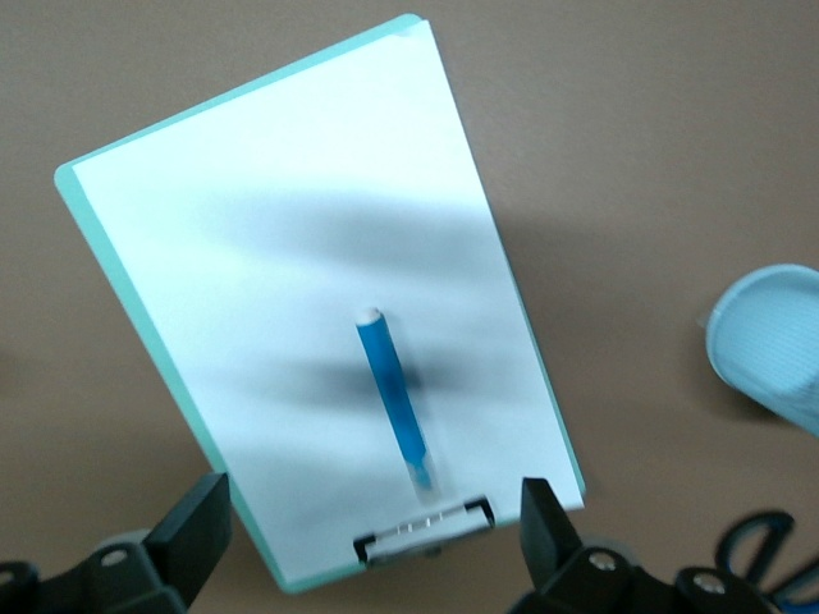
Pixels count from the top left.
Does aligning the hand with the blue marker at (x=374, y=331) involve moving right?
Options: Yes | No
No
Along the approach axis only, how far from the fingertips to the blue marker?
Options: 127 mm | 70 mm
127 mm
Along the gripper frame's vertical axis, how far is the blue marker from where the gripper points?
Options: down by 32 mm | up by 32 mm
up by 32 mm
